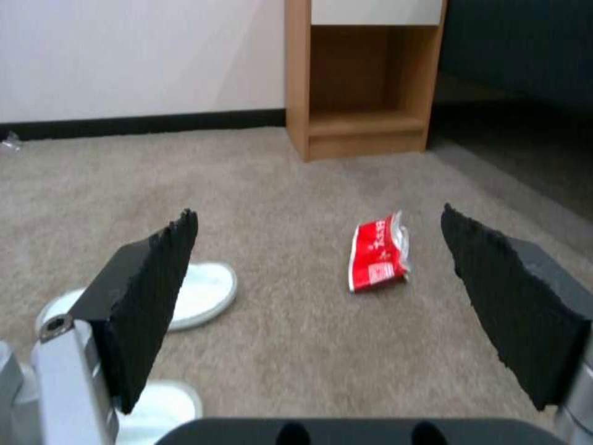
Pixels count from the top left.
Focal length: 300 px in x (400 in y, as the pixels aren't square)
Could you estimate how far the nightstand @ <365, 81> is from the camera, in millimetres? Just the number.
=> 1128
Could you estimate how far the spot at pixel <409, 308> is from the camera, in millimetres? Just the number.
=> 449
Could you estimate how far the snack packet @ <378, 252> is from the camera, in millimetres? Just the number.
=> 503
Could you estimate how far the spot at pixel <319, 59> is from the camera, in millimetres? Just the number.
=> 1067
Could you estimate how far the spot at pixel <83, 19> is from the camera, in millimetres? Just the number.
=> 903
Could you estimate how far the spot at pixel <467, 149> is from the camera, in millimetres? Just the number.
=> 954
